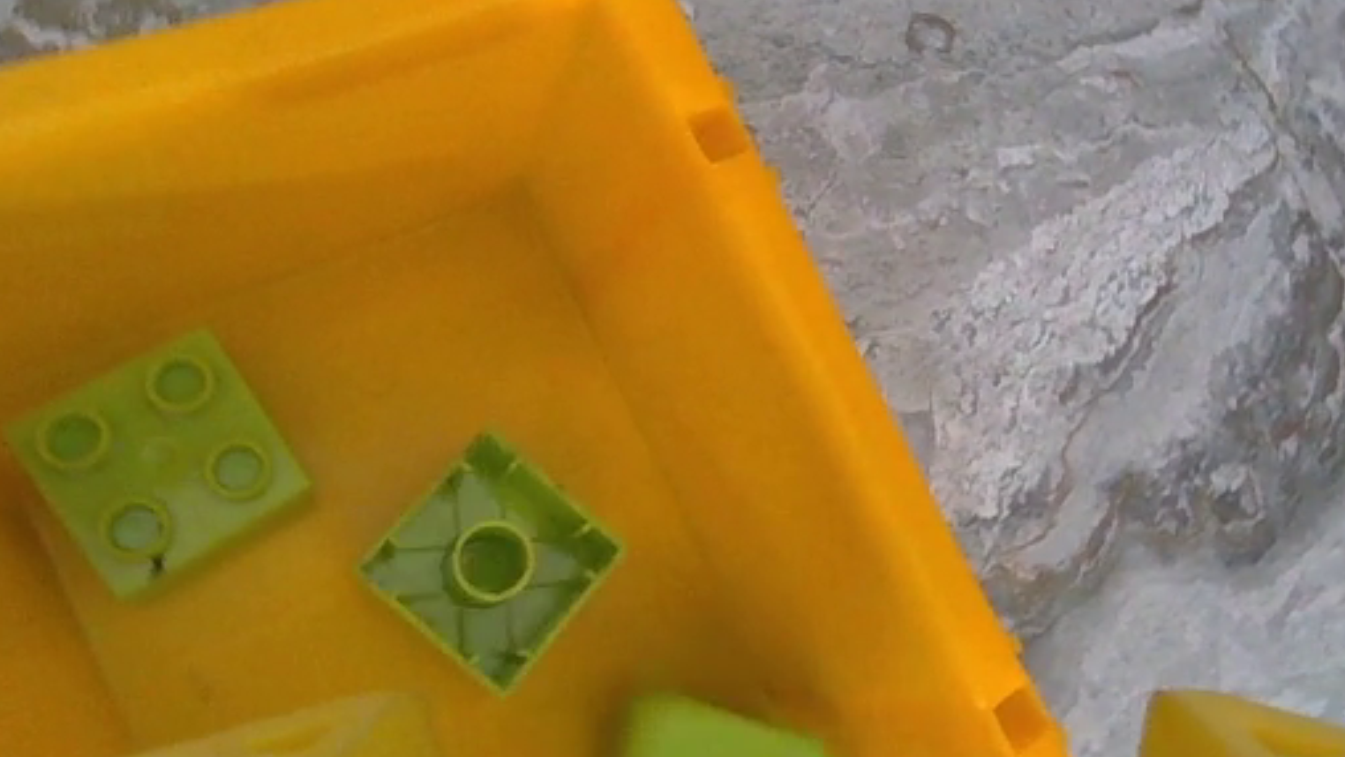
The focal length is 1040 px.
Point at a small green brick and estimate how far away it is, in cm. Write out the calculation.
Location: (157, 461)
Endpoints: (104, 376), (216, 552)
Size in the image = sqrt((216 - 104)**2 + (552 - 376)**2) = 209 px
Real size ~ 3.2 cm
Distance = focal length * real size / size in the image = 1040 * 3.2 / 209 = 15.9 cm
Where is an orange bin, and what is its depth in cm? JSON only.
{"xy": [456, 197], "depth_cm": 18.6}
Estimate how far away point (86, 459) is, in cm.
15.1
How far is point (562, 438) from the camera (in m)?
0.20
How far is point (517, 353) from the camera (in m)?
0.20
